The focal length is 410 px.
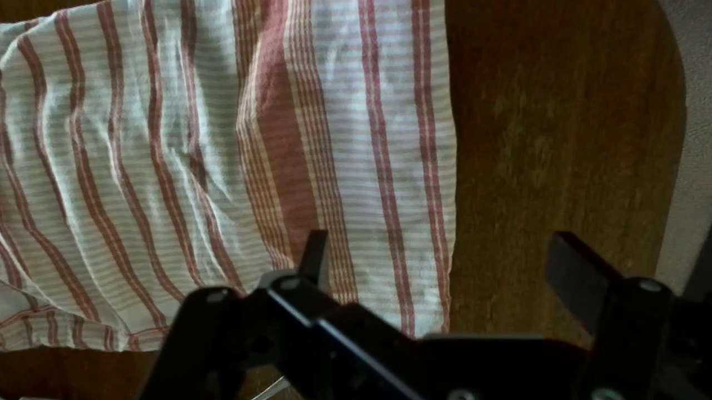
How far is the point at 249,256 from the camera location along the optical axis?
28.6 centimetres

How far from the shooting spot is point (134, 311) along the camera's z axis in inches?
12.80

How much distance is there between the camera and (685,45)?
9.02 inches

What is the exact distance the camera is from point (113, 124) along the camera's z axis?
0.269m

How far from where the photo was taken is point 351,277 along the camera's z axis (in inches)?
11.06

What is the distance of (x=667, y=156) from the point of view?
0.249m

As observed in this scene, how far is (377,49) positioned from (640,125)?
6.49 inches

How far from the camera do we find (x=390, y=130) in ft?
0.790

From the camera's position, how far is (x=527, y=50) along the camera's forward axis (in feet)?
0.790

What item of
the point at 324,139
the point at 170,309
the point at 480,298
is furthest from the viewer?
the point at 170,309

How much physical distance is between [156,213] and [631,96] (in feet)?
1.024

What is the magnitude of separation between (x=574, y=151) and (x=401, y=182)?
4.33 inches

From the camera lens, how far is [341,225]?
27.3cm

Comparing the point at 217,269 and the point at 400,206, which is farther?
the point at 217,269

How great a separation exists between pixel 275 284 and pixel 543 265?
0.227 meters

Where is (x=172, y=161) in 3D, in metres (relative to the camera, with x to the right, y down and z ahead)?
(-0.121, -0.026, 0.266)

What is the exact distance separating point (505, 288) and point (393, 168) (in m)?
0.125

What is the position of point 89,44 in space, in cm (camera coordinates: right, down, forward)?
(-17.9, -10.5, 27.3)

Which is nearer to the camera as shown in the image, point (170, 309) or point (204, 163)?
point (204, 163)

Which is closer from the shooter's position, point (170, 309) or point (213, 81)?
point (213, 81)

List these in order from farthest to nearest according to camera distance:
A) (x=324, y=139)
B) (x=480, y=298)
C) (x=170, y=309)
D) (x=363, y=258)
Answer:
(x=170, y=309) > (x=480, y=298) > (x=363, y=258) > (x=324, y=139)

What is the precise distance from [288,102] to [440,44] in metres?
0.093

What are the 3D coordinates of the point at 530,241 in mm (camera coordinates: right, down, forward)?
(117, 28, 278)
